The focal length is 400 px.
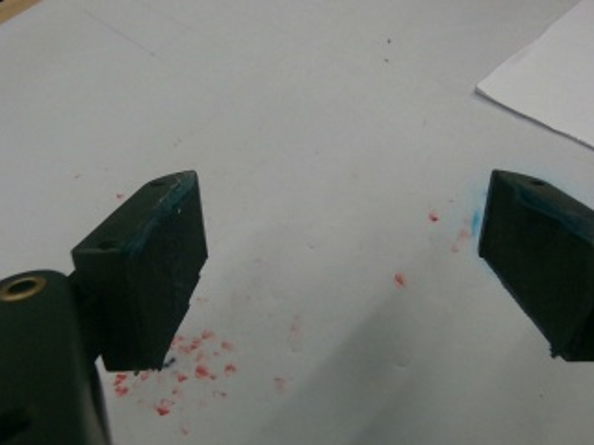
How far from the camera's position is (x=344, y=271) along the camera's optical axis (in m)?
0.151

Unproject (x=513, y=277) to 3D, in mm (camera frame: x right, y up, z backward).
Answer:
(53, -13, -95)

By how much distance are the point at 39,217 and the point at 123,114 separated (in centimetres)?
7.1

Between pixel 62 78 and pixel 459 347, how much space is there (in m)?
0.276

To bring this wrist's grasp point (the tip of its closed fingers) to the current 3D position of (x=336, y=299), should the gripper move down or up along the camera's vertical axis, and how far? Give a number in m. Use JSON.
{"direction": "down", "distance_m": 0.033}

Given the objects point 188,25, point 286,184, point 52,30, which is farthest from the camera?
point 52,30

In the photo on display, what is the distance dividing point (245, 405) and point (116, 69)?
21.9 cm

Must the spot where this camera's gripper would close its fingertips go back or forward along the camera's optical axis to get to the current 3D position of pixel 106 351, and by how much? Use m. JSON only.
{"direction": "back", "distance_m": 0.027}

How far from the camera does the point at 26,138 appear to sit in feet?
0.777

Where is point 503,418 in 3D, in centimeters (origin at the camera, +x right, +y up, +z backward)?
(6.1, -5.8, -11.5)

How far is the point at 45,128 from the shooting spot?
0.238 meters

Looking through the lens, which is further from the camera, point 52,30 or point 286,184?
point 52,30

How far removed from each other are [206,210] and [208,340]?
0.191ft

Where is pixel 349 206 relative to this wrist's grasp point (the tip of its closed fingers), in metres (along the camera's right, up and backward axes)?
(0.010, 0.002, -0.058)

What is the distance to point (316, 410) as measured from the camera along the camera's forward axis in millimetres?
128

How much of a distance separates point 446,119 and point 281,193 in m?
0.082

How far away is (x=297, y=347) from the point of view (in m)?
0.140

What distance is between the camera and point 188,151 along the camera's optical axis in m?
0.203

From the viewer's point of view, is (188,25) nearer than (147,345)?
No

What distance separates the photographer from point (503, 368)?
122 mm

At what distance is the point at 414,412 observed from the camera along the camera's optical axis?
0.397ft

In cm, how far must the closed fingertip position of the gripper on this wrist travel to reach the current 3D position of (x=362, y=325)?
5.3

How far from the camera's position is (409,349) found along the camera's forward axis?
0.431ft

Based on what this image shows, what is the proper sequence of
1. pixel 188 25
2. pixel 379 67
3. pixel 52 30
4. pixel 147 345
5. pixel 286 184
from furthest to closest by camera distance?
pixel 52 30
pixel 188 25
pixel 379 67
pixel 286 184
pixel 147 345

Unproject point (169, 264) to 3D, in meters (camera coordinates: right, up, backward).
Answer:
(-0.027, -0.009, -0.089)

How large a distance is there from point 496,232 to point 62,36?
319mm
